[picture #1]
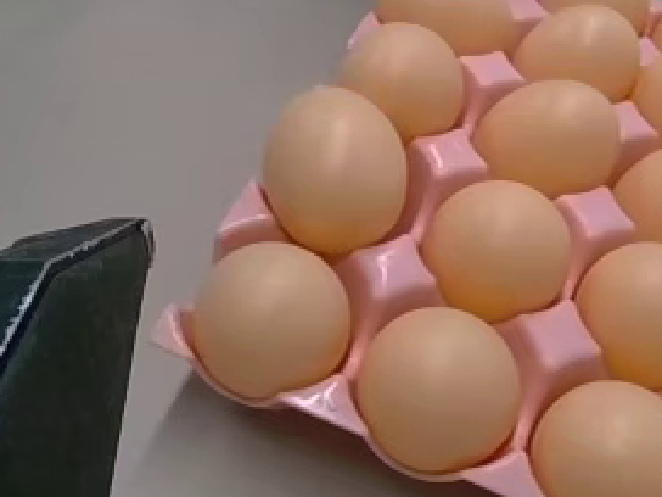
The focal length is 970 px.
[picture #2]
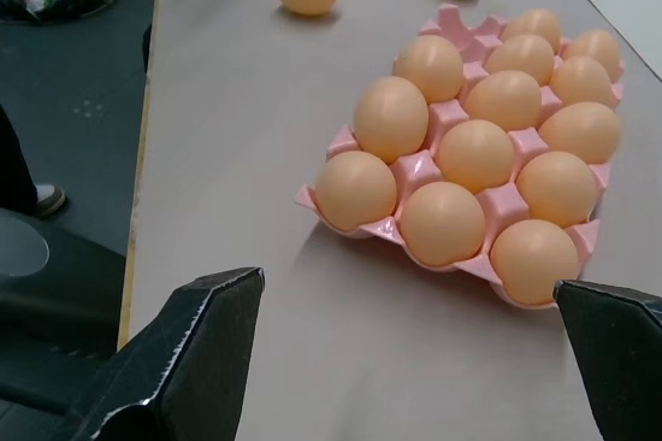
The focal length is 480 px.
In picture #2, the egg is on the right.
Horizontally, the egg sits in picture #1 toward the right.
